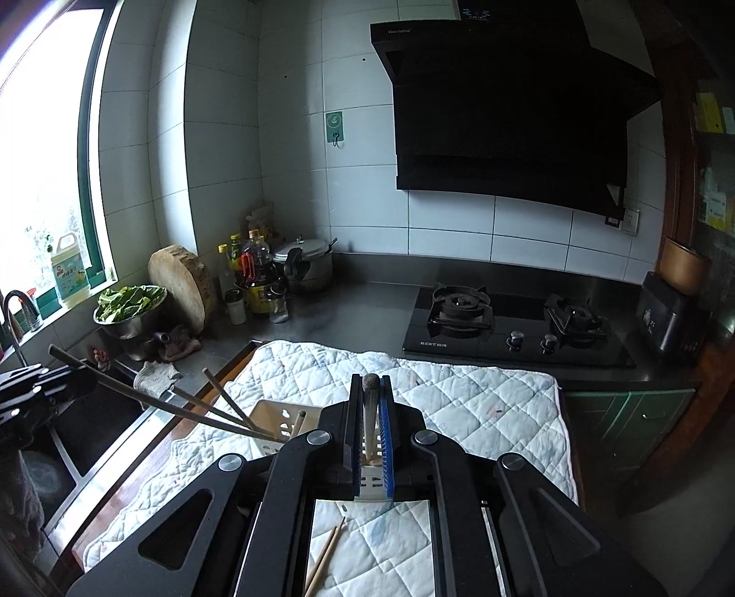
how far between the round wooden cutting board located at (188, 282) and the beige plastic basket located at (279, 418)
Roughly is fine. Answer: Around 575mm.
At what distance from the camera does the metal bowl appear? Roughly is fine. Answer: I'd estimate 667mm.
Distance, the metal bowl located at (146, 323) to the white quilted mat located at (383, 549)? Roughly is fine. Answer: About 838mm, straight-line.
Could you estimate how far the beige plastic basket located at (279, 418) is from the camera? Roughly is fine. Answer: Estimated at 370mm.
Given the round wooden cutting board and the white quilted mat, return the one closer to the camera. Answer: The nearer one is the white quilted mat.
